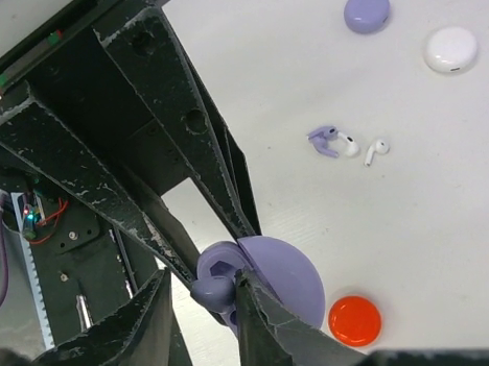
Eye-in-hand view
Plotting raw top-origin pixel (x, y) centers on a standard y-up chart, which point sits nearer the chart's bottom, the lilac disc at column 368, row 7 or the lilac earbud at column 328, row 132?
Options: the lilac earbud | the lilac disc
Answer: the lilac disc
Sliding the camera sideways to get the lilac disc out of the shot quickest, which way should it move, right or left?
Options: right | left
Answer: left
